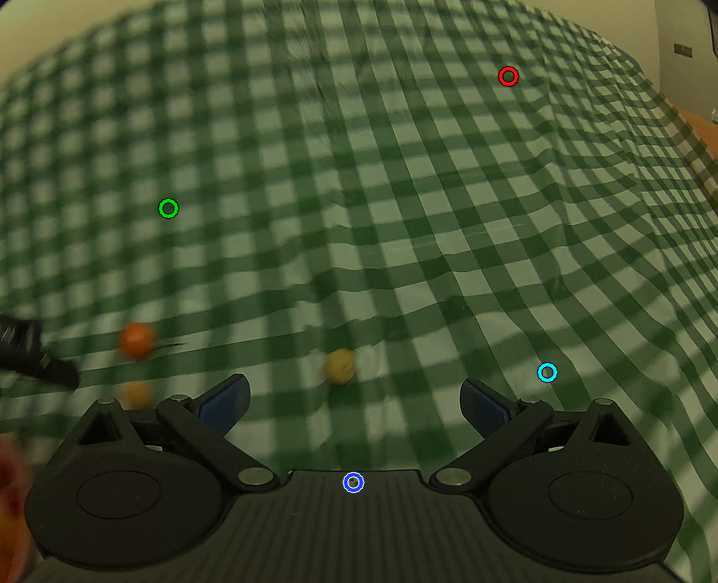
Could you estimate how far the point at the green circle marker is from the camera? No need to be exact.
0.37 meters
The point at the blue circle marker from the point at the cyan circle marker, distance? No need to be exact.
0.22 meters
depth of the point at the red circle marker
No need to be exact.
0.42 meters
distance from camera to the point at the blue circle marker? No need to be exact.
0.06 meters
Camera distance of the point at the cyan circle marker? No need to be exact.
0.22 meters
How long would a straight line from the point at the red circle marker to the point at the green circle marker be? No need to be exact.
0.55 meters
